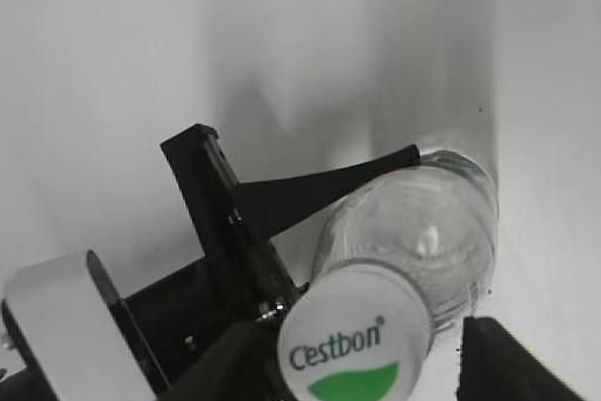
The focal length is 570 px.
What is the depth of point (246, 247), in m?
0.22
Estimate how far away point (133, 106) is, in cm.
31.3
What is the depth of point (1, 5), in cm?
31.5
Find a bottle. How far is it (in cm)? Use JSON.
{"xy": [405, 252], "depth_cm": 16.1}
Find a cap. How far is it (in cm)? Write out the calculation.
Position in the image: (356, 336)
Endpoints: (301, 298), (412, 387)
Size in pixels = √((412 - 301)² + (387 - 298)²) = 142 px
Actual size ≈ 3.2 cm
Depth = focal length × actual size / size in pixels = 570 × 3.2 / 142 = 12.8 cm
